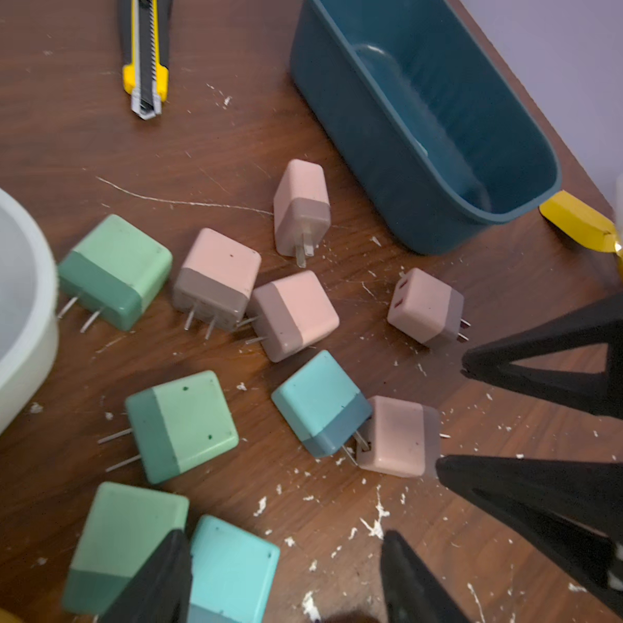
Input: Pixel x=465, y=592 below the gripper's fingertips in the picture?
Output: yes
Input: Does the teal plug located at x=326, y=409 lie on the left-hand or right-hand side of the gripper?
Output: right
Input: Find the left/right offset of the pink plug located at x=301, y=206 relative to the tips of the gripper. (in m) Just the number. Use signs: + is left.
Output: -0.014
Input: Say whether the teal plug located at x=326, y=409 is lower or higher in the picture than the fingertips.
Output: higher
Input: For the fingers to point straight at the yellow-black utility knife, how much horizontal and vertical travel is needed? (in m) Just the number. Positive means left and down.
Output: (0.098, -0.146)
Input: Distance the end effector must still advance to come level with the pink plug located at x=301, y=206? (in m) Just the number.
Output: 0.170
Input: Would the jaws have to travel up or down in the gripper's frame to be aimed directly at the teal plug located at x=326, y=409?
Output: down
